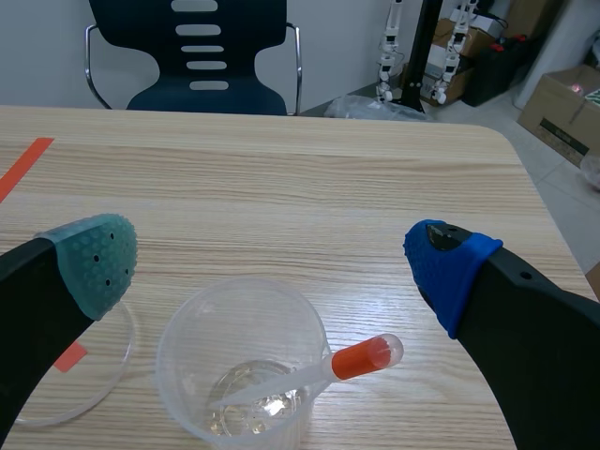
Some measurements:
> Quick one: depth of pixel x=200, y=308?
16.6 cm
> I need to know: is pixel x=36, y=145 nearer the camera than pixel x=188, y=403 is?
no
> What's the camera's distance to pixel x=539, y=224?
33.3 cm
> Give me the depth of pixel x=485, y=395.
23.7 cm
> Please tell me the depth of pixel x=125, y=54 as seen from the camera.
102.7 cm
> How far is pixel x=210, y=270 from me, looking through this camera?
29.8 cm
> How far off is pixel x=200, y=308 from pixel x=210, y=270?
13.6 cm
